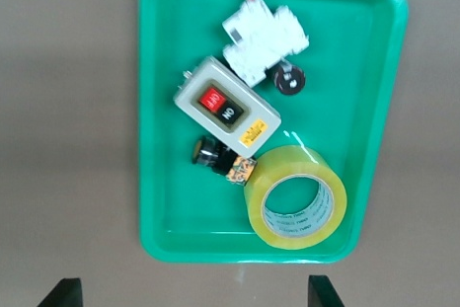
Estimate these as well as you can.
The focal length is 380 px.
Q: From the camera's view, does the tape add to the count of things on the gripper's right side?
A: yes
Q: The tape would fall on which page of a book spread, left or right, if the image is printed mirrored?
A: left
